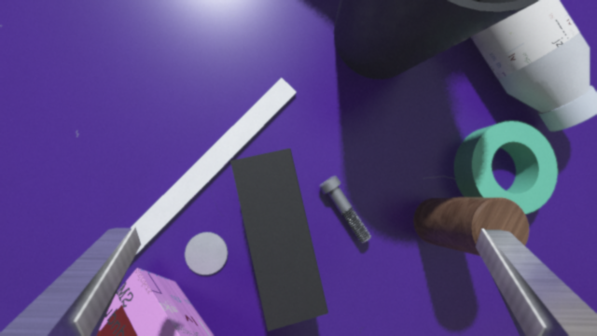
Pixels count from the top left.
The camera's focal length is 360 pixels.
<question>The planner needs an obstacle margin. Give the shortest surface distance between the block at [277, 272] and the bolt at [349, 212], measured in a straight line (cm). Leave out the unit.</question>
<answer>2</answer>
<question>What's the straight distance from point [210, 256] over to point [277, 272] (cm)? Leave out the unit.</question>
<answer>6</answer>
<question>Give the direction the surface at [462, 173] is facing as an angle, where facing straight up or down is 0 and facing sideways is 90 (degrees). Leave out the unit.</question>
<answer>90</answer>
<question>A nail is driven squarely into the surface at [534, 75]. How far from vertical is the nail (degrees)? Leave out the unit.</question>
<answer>59</answer>
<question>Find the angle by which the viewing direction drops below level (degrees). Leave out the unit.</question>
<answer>81</answer>
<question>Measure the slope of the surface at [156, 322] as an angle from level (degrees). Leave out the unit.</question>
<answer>44</answer>
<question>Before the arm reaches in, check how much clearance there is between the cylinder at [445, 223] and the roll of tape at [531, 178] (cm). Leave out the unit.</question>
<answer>1</answer>
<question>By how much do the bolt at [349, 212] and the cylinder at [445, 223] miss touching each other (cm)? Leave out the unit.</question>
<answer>3</answer>
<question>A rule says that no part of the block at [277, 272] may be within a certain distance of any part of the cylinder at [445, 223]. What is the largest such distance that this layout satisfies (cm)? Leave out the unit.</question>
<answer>7</answer>
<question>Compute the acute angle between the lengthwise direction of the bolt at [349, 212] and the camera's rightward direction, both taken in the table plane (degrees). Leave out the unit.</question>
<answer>56</answer>
